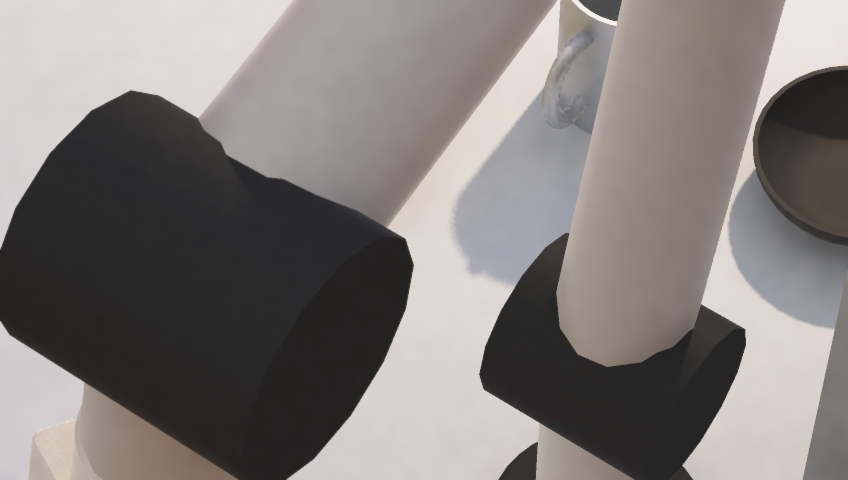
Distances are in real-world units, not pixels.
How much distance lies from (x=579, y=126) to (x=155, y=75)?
258 millimetres

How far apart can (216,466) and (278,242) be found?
0.092 m

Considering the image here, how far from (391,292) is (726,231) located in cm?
78.7

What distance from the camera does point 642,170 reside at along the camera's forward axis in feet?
4.041

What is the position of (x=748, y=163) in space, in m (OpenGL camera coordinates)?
(0.192, 0.045, -1.666)

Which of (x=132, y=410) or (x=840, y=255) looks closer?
(x=132, y=410)

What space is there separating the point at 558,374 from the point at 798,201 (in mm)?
362

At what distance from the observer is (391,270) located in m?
0.864

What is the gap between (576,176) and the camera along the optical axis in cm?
166.1

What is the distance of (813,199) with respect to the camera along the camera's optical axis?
1.646 m

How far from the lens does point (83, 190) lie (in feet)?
2.769

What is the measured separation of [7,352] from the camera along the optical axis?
159.2cm

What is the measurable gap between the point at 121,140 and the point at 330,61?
7.0cm

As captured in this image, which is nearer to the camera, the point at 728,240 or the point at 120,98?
the point at 120,98

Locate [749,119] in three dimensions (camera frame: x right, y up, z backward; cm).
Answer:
(14.1, 5.2, -122.6)

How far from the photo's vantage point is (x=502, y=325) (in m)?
1.337

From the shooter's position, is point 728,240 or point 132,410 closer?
point 132,410

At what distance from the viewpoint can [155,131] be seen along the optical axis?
858mm

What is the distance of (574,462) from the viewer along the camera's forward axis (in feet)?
4.546

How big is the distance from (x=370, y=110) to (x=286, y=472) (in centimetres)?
11.5

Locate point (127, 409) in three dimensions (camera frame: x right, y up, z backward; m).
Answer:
(-0.091, -0.052, -0.871)
